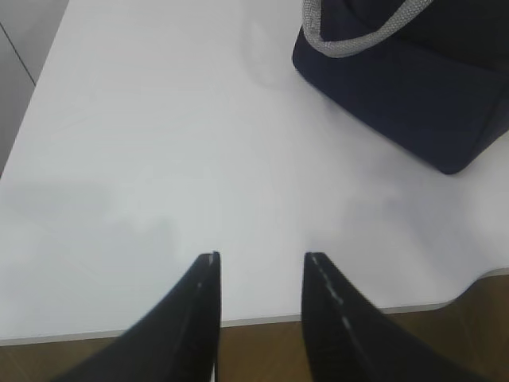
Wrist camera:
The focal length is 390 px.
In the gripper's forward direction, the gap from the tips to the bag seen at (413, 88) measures 247 millimetres.
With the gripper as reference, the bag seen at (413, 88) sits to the right.
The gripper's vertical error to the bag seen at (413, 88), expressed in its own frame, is 22 millimetres up.
